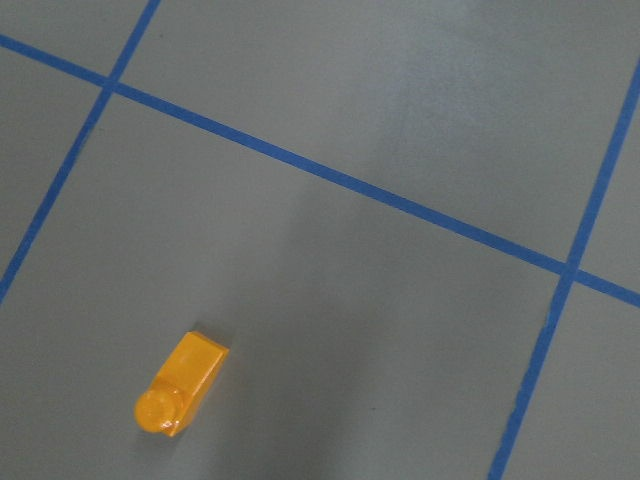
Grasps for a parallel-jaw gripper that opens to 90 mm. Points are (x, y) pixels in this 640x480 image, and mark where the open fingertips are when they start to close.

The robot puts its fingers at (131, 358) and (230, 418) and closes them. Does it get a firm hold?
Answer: Yes

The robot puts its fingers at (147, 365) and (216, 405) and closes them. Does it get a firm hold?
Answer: Yes

